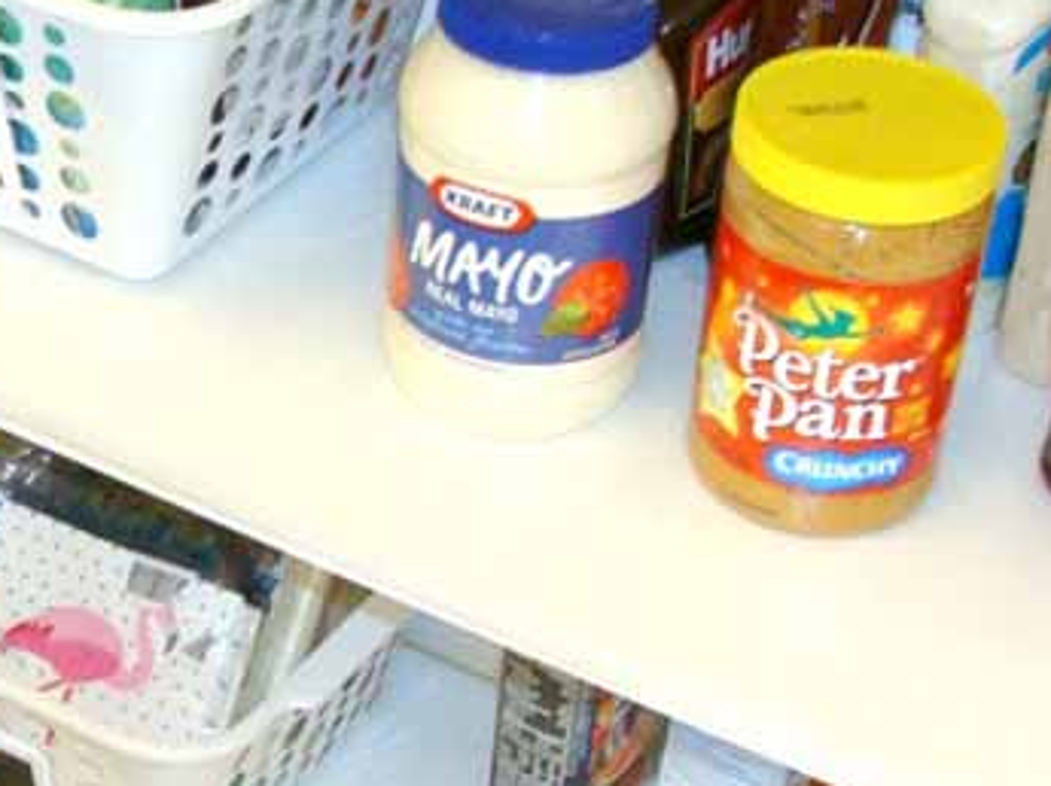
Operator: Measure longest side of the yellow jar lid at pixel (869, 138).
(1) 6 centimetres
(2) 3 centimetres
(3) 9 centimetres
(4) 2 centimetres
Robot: (3)
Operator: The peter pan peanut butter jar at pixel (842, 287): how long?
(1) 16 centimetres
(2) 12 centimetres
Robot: (1)
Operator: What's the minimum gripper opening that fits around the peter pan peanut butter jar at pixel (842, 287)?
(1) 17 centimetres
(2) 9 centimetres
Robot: (2)
